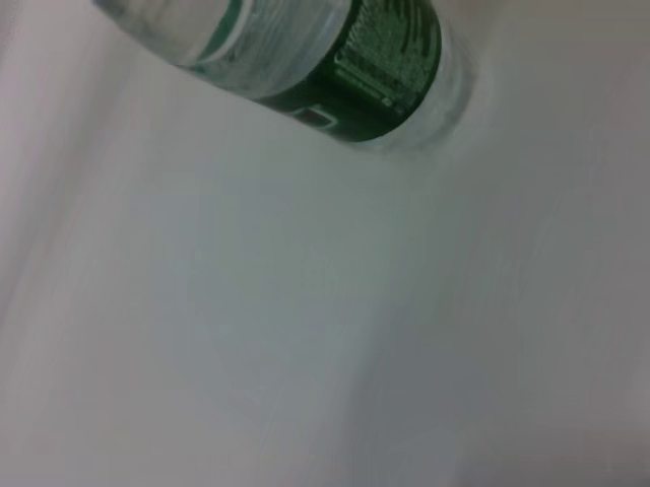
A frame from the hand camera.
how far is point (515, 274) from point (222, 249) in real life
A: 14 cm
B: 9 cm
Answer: A
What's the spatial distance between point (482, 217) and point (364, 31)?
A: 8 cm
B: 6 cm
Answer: A
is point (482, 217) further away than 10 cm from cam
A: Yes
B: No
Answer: A
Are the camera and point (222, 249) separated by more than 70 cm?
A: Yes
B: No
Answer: B
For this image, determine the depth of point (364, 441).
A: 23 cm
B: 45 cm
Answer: A
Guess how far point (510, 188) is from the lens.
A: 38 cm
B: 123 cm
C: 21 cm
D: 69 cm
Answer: C
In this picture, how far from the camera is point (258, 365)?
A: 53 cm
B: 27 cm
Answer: B
